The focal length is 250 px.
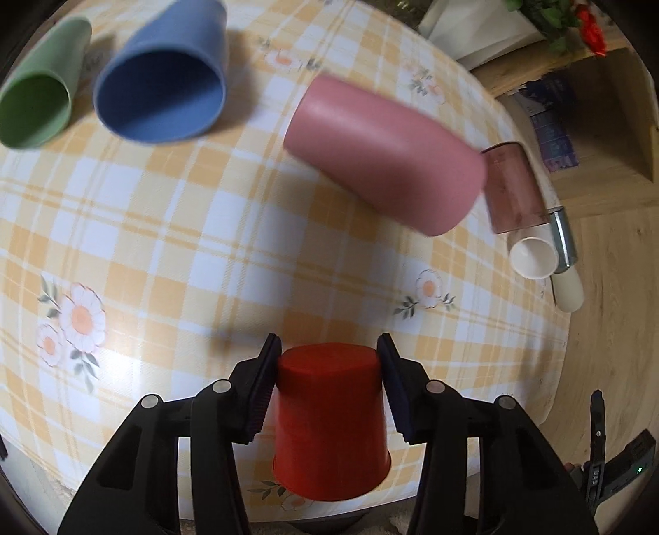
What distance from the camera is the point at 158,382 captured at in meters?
0.11

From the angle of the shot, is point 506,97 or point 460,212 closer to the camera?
point 460,212

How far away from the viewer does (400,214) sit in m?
0.14

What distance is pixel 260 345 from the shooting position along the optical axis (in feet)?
0.44

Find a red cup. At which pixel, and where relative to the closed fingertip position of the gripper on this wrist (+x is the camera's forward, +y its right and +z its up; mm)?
(330, 420), offset (-49, 1, -18)

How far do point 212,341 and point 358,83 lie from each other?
22.3 cm

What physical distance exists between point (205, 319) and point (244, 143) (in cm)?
10.5

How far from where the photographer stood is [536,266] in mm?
238

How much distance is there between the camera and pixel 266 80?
0.14 metres

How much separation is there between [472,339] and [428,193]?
0.17 meters

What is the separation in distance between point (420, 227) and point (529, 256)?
0.714ft

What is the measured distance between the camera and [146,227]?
0.360ft

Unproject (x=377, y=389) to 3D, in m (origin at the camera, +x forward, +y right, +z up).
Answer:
(0.094, 0.020, -0.047)

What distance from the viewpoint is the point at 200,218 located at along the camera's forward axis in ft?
0.40

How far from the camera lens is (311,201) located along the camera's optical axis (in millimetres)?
150

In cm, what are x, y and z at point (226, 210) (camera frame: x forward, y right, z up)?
(12.9, -5.6, 3.5)

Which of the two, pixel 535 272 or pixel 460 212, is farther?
pixel 535 272

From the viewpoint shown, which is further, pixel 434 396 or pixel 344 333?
pixel 344 333
